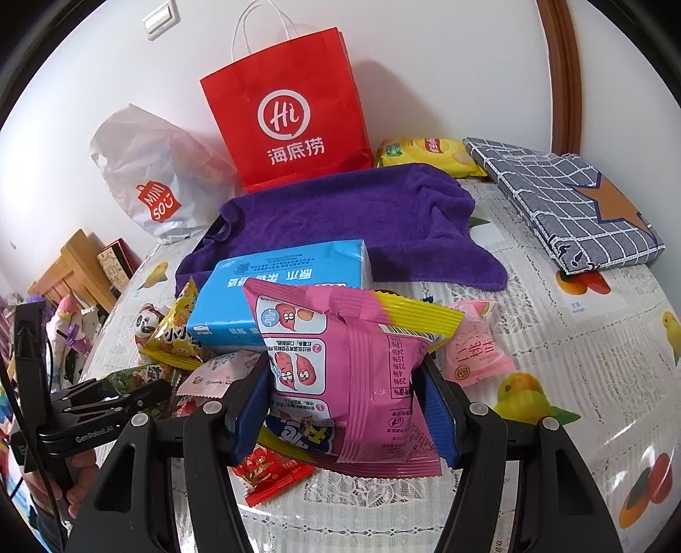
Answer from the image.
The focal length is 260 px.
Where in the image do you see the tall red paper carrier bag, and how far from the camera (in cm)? (290, 119), 32.9cm
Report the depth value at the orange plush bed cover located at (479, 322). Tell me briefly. I don't see any orange plush bed cover in this image.
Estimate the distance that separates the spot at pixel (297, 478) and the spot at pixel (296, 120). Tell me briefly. Estimated: 42.7cm.
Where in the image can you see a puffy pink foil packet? (353, 383)
